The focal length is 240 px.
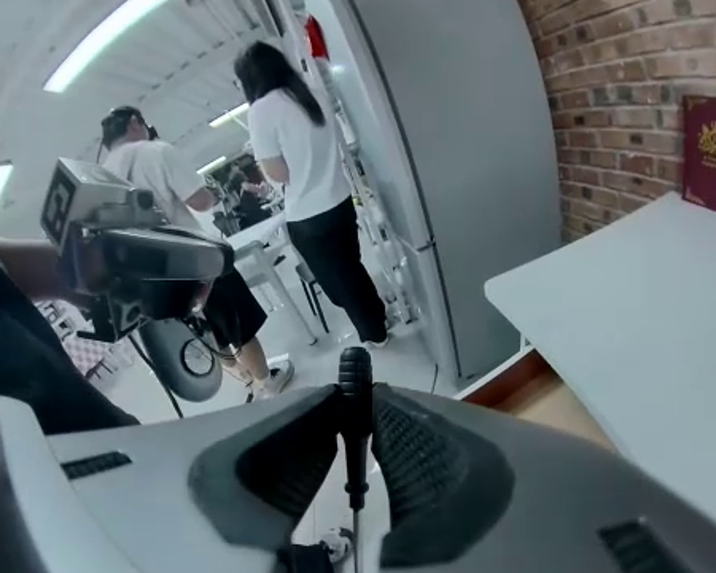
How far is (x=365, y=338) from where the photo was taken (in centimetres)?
132.8

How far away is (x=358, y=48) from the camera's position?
39.9 centimetres

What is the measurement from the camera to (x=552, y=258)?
32.7 centimetres

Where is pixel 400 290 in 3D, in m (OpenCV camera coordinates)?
(0.237, 0.024, 1.345)

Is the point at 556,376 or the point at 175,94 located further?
the point at 175,94

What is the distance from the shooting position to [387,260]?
4.013ft

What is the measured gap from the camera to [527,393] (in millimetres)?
401

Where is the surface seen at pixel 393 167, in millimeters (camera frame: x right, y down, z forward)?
(89, -291, 547)

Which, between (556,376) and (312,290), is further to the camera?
(312,290)

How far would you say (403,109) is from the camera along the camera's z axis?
0.481 metres

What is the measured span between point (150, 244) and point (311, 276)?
1.335m

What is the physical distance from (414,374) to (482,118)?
42.24 inches

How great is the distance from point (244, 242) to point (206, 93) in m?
3.293

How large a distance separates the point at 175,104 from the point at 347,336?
12.744 feet

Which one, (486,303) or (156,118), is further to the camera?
(156,118)

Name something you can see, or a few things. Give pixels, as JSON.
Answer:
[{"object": "screwdriver", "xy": [354, 454]}]

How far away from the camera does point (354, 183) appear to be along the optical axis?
40.66 inches

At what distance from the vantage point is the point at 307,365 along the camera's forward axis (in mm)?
1429
